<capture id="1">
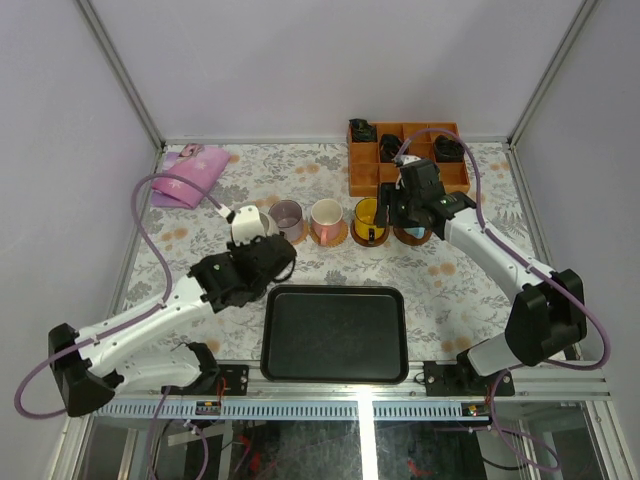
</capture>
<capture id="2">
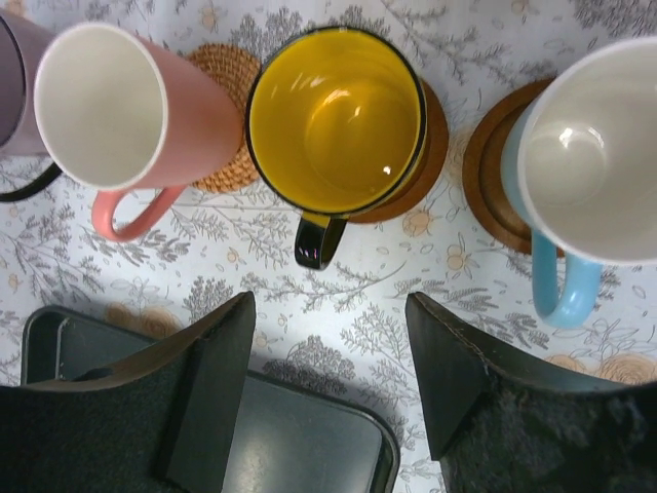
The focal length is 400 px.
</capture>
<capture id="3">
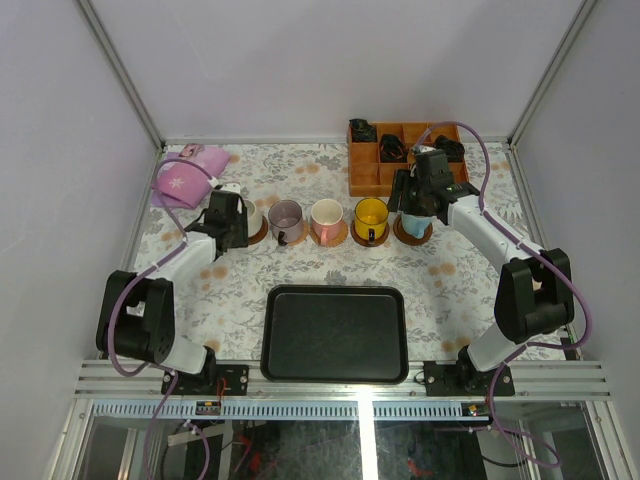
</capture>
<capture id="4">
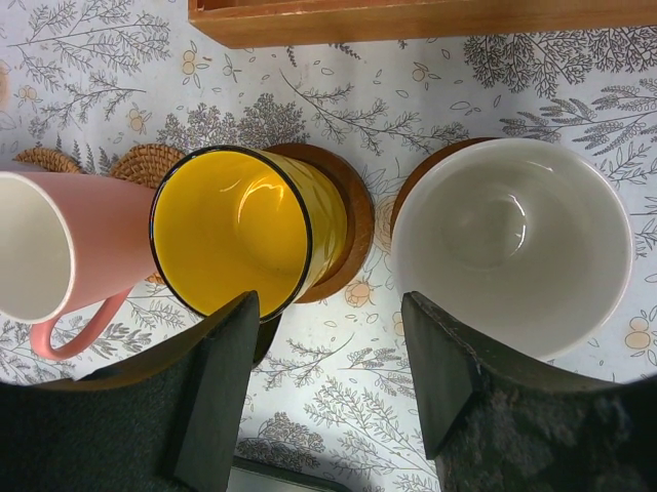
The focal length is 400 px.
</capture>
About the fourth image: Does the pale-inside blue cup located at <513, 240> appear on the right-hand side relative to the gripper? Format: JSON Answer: {"estimate": true}
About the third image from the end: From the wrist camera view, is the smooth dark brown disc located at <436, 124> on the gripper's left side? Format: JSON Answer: {"estimate": false}
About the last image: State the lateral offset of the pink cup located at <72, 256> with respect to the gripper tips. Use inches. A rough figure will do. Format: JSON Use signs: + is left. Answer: {"left_in": 5}
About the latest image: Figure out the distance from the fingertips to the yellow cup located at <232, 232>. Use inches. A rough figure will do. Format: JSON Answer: {"estimate_in": 6}
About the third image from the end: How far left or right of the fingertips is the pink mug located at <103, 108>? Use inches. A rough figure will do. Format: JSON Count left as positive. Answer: {"left_in": 5}
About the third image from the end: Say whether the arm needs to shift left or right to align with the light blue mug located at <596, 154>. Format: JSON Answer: {"estimate": "right"}
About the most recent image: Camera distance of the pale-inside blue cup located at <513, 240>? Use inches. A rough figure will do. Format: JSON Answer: {"estimate_in": 9}
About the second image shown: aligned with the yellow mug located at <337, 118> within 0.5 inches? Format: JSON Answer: {"estimate": false}
